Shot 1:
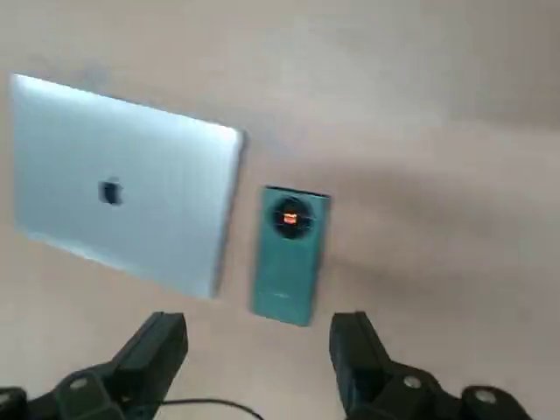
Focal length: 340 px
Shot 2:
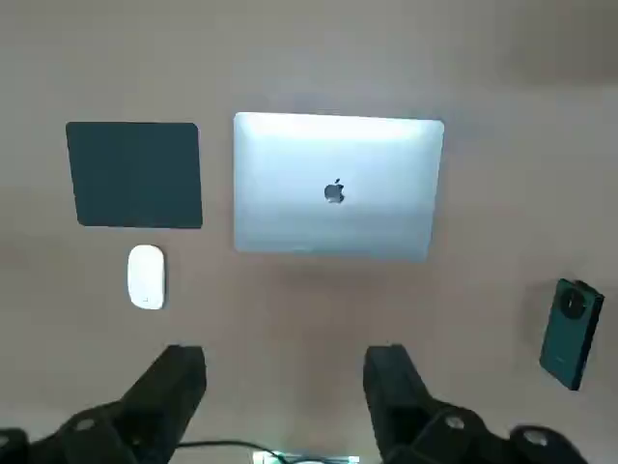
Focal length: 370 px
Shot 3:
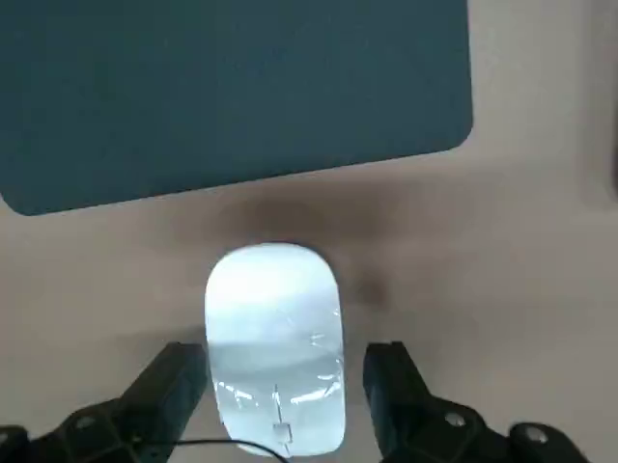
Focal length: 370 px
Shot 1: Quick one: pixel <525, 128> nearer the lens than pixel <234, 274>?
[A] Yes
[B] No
A
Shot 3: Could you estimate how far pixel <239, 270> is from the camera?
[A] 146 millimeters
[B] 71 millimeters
A
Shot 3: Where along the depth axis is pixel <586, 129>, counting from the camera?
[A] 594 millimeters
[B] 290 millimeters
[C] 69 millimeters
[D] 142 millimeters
D
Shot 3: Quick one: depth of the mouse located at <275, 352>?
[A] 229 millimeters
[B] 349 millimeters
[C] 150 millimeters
C
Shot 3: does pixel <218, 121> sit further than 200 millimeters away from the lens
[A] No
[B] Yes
A
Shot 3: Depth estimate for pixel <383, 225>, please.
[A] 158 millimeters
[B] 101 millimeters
A
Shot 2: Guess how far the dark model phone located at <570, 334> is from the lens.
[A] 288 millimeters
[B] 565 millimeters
B
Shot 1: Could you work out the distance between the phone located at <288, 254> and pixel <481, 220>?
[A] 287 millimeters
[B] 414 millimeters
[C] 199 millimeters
C
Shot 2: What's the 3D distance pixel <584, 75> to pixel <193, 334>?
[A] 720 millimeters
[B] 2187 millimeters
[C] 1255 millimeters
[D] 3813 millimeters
A
